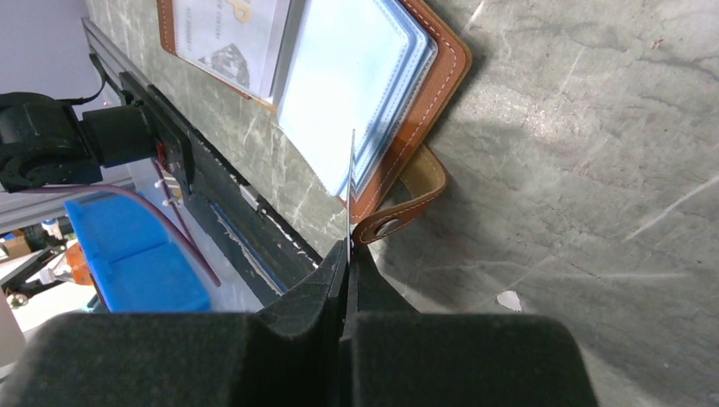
Estimate the distance from the camera to the spot at <457, 145>.
=> ~135 mm
Identify whichever of the spot at <588, 15> and the spot at <434, 175> lies farther from the camera.
=> the spot at <434, 175>
Checking: how far is the spot at <256, 28> from my camera right now?
=> ~176 mm
